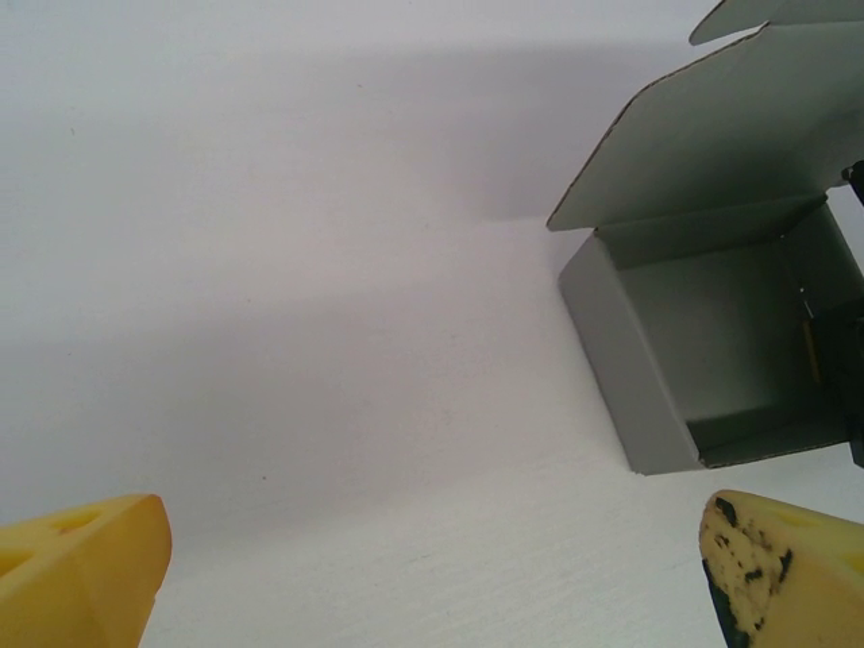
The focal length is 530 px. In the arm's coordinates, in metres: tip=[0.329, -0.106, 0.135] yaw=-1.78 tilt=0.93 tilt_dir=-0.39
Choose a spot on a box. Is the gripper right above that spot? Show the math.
Box: pixel (702, 365)
Going straight down, the gripper lands at: (362, 552)
Offset right in the image ≈ 0.167 m
Offset up in the image ≈ 0.090 m
Image right, in the arm's axes = (cos(yaw), sin(yaw)) = (cos(-1.78), sin(-1.78)) = (-0.208, -0.978)
Image up, in the arm's axes = (-sin(yaw), cos(yaw)) = (0.978, -0.208)
Move = offset right × image right + offset up × image up = 0.167 × (-0.208, -0.978) + 0.090 × (0.978, -0.208) = (0.053, -0.182) m
Target = tip + move = (0.329, -0.106) + (0.053, -0.182) = (0.382, -0.288) m
Distance to move = √(0.053² + (-0.182)²) = 0.190 m
Lined up (within 0.02 m)? 0.190 ≥ 0.02, so no
